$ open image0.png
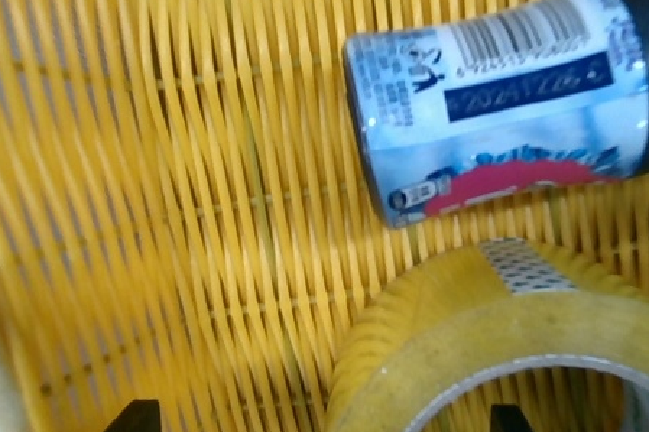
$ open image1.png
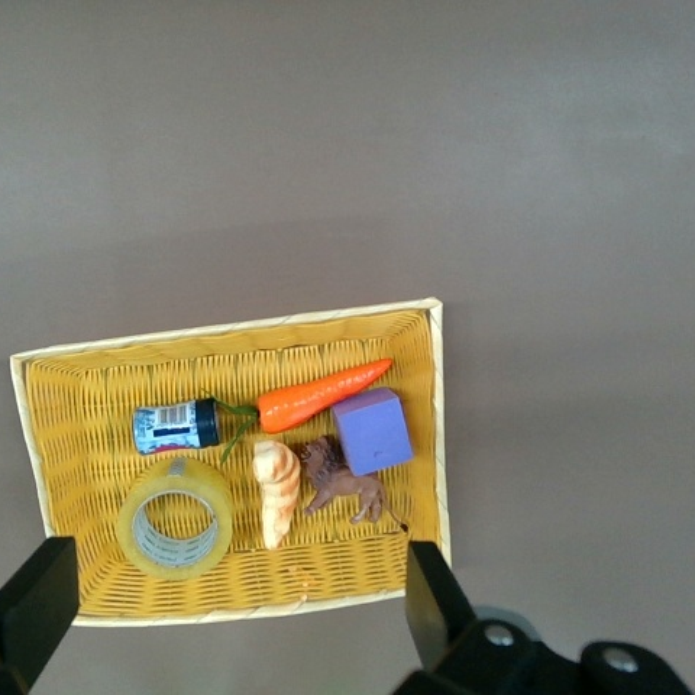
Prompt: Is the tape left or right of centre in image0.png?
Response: Right.

